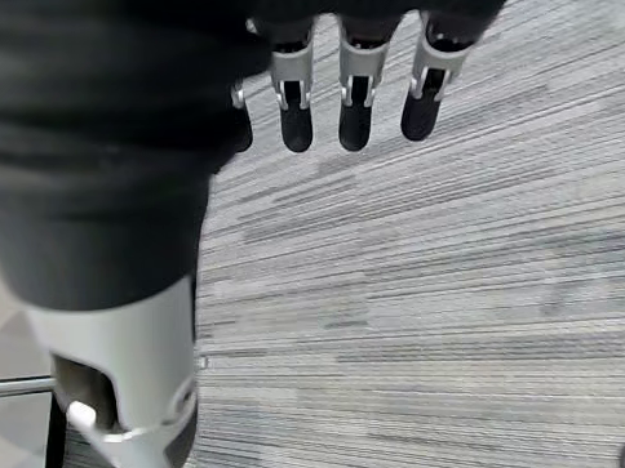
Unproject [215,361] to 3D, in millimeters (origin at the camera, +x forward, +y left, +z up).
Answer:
(865, 209, -275)

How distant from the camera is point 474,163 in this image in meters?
0.631

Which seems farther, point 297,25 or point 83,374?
point 297,25

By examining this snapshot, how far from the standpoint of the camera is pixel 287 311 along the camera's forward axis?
0.782 meters

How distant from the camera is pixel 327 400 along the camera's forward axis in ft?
2.322

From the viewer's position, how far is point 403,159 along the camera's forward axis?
2.283 ft

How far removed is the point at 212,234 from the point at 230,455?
1.520 feet

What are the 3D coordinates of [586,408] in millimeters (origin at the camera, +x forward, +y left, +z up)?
(523, -329, -210)

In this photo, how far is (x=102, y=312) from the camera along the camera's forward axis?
5.9 centimetres

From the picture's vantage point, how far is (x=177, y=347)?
0.240ft

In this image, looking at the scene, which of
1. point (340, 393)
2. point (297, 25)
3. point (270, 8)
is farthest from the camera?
point (340, 393)

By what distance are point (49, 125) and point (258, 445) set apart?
83.8 cm

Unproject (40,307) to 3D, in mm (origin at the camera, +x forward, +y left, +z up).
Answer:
(59, 41, -11)

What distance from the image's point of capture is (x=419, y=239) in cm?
66.1

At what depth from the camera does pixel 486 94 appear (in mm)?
636

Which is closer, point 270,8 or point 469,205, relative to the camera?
point 270,8

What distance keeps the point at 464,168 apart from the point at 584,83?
0.586ft

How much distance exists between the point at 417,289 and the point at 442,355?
100 millimetres

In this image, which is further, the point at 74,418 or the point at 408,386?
the point at 408,386

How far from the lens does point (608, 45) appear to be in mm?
559

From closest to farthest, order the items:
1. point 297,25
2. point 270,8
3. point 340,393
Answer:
point 270,8 → point 297,25 → point 340,393

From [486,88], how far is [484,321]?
1.139ft

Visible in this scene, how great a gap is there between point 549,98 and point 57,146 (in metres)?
0.671
